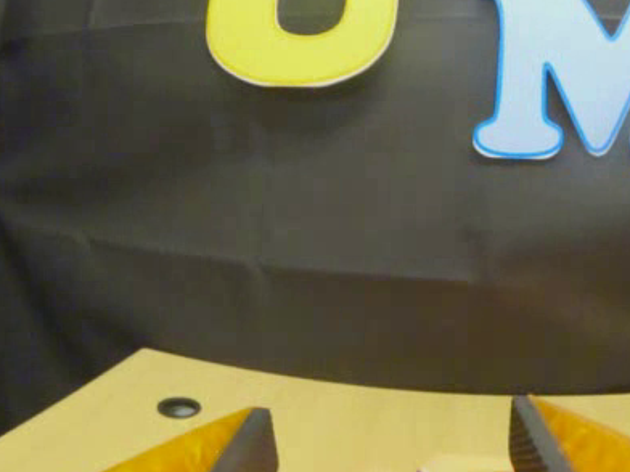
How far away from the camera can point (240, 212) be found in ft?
2.463

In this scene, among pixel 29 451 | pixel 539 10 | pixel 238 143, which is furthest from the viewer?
pixel 238 143

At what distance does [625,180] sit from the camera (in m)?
0.599

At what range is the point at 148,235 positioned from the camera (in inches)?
31.54

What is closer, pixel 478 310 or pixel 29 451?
pixel 29 451

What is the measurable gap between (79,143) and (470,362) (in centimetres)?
75.2

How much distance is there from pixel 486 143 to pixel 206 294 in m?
0.484

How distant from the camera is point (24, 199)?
2.863 feet

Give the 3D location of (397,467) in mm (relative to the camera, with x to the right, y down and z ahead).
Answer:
(80, 295, 513)

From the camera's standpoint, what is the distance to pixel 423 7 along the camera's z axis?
63.5cm

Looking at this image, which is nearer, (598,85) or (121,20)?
(598,85)

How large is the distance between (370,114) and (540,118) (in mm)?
233

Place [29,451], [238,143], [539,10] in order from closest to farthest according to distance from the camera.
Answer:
[29,451]
[539,10]
[238,143]

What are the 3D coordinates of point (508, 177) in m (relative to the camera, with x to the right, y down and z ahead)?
(0.256, -0.086, 0.642)

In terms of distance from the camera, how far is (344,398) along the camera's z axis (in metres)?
0.676

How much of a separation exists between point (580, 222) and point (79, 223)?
79.9 cm

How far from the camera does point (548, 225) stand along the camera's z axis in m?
0.637

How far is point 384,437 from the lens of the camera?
581 millimetres

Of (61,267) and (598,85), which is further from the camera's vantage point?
(61,267)

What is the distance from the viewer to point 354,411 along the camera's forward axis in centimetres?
64.4

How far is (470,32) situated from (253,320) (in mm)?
569

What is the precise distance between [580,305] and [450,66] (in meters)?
0.422

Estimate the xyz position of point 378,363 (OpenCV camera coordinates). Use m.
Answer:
(0.088, 0.215, 0.734)
